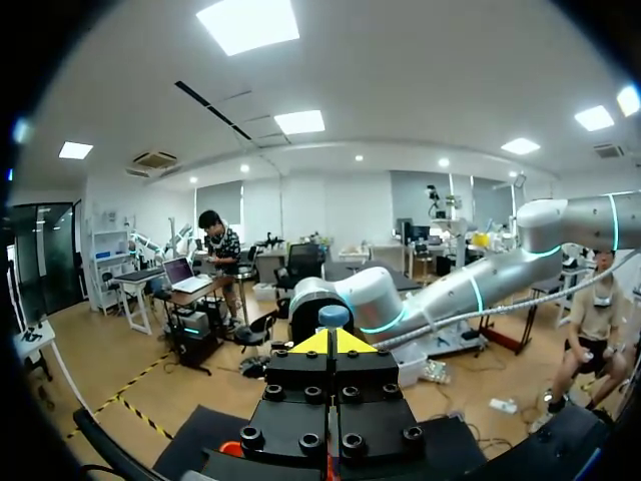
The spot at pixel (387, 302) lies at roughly 0.4 metres from the camera.
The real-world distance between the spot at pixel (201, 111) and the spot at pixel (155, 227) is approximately 3.6 metres.
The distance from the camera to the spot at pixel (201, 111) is 1.7 metres.
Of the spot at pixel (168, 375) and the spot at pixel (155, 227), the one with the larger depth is the spot at pixel (155, 227).
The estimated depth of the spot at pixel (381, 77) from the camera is 1.5 metres.
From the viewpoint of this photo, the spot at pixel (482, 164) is 3.5 metres away.
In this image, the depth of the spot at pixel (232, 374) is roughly 1.5 metres.
